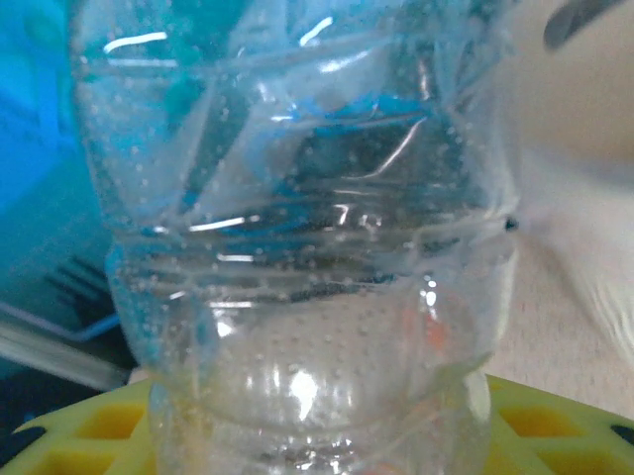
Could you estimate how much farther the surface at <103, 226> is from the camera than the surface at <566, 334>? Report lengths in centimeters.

14.7

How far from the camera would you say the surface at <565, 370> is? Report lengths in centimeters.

38.4

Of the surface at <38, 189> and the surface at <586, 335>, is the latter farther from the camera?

No.

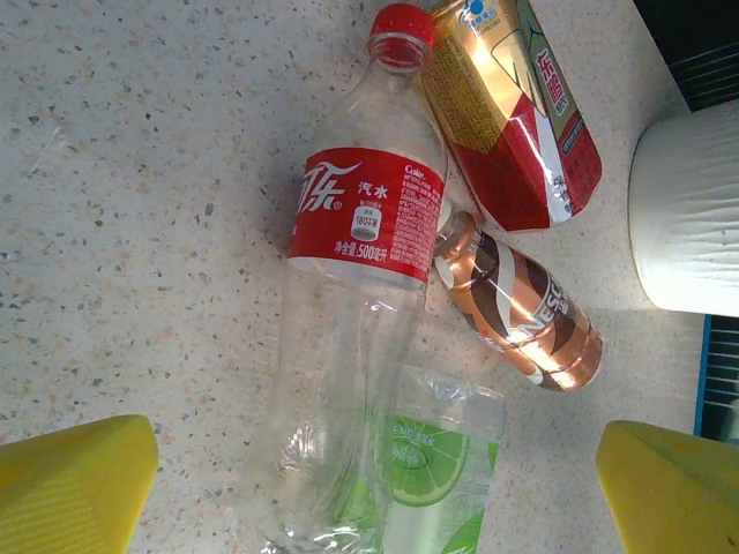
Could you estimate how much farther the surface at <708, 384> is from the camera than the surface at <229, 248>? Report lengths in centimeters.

47.8

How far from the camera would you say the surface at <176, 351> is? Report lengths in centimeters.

17.7

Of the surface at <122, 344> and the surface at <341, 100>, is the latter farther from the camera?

Yes.

